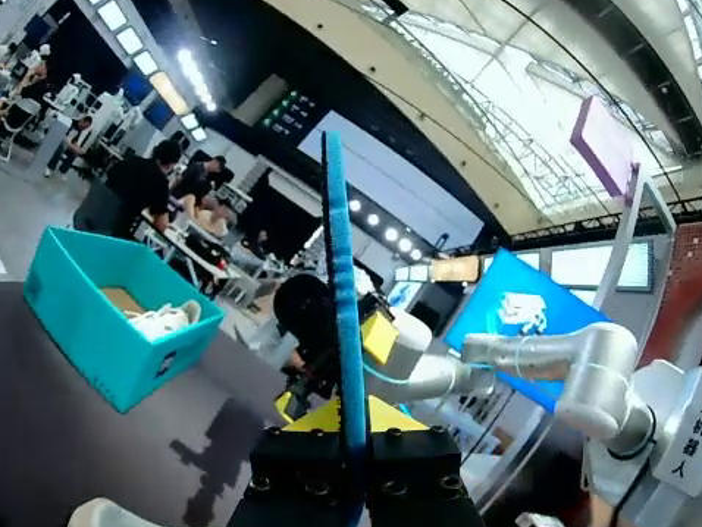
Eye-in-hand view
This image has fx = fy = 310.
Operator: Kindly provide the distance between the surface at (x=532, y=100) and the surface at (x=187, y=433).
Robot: ~6.00m
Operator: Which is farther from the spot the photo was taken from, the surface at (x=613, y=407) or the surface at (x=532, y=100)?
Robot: the surface at (x=532, y=100)
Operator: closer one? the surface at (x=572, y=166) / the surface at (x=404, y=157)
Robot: the surface at (x=572, y=166)
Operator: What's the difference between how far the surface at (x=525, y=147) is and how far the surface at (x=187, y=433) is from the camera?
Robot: ~4.41m
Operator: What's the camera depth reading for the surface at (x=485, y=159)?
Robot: ~5.45m
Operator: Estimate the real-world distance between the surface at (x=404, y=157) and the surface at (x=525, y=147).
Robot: ~2.73m
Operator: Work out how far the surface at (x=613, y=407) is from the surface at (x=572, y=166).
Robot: ~5.54m
